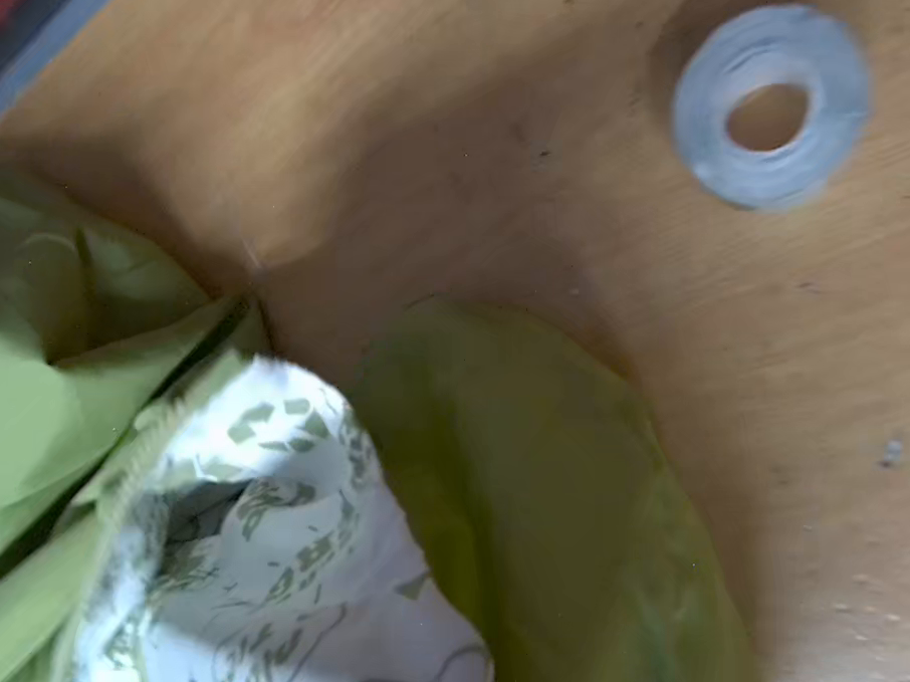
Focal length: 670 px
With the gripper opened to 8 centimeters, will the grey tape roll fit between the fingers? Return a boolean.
True
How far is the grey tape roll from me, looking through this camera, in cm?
Approximately 19.9 centimeters.
